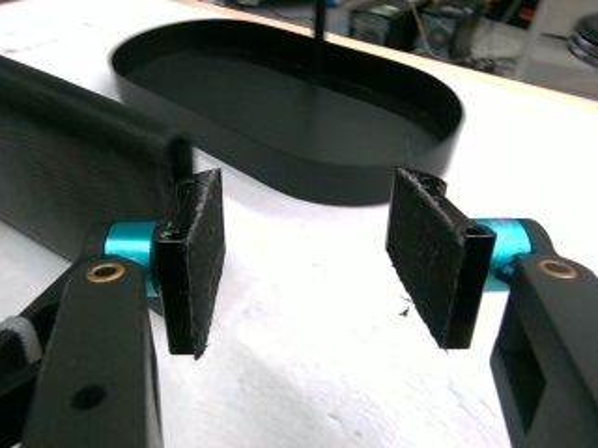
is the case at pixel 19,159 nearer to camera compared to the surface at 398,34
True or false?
True
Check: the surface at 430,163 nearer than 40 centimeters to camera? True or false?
True
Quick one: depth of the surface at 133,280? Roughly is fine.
That's 7 centimeters.
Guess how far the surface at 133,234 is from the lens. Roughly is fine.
Its depth is about 8 centimeters.
